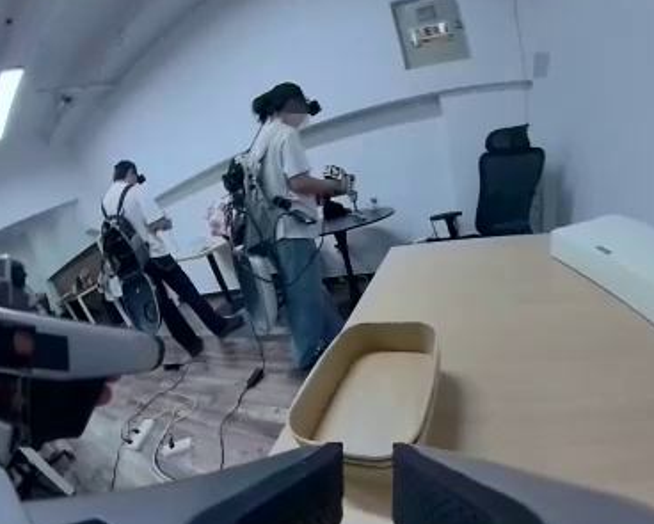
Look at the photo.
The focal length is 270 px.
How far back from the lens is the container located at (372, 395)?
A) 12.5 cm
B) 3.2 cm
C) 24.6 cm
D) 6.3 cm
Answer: C
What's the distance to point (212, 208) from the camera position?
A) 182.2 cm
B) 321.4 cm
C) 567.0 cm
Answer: A
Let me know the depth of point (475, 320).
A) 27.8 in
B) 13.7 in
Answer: B
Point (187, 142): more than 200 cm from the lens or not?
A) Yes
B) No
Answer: A
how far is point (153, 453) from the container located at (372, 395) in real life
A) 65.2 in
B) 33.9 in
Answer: A
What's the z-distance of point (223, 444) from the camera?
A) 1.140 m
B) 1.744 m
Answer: A
